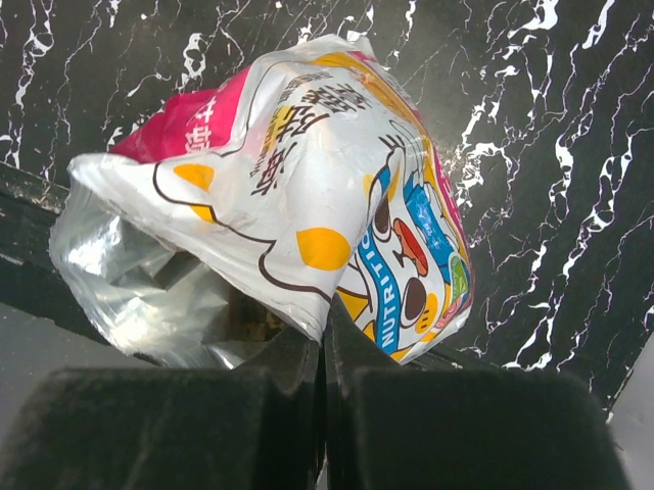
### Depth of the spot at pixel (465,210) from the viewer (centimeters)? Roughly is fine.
Around 42cm

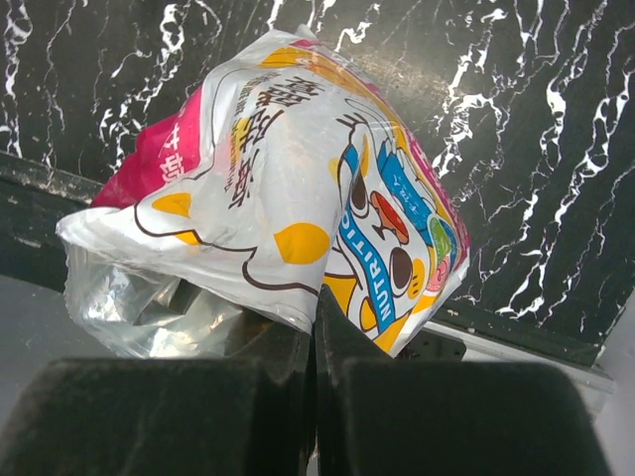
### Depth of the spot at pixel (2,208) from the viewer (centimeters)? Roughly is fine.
Around 46cm

